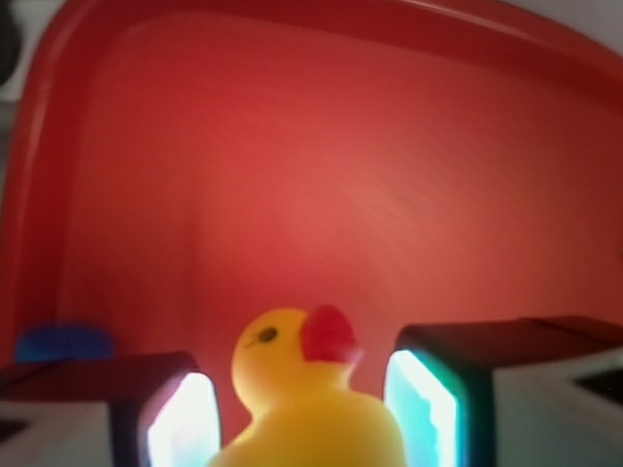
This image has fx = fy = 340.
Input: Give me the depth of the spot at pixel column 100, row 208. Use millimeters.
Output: The estimated depth of the spot at pixel column 100, row 208 from the camera is 131 millimeters.
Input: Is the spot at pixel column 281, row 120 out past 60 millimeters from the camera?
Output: yep
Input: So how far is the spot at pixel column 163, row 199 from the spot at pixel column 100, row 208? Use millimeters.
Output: The spot at pixel column 163, row 199 and the spot at pixel column 100, row 208 sit about 26 millimeters from each other.
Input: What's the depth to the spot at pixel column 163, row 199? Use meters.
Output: From the viewpoint of this photo, the spot at pixel column 163, row 199 is 0.133 meters away.
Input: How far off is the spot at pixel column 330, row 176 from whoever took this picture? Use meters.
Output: The estimated depth of the spot at pixel column 330, row 176 from the camera is 0.140 meters.
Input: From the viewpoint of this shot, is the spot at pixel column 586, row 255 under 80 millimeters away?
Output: nope
